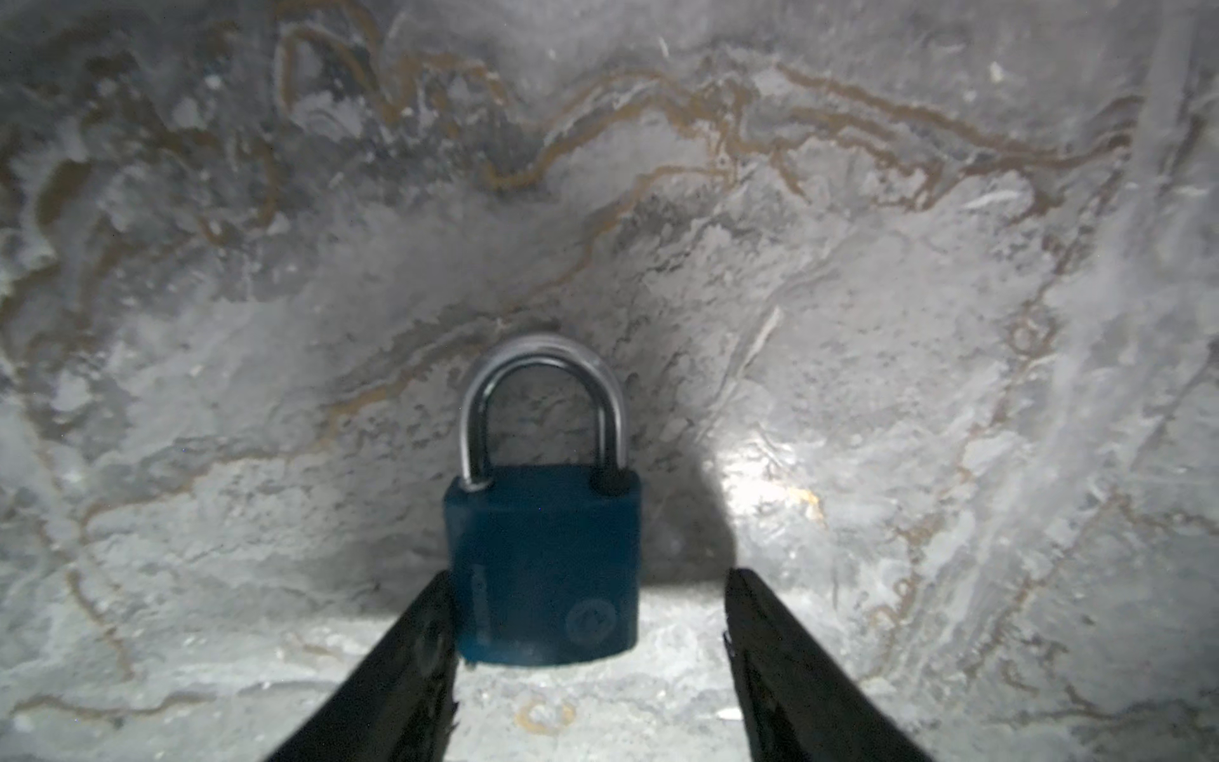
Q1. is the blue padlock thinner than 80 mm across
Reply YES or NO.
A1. YES.

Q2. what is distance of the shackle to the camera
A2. About 82 mm.

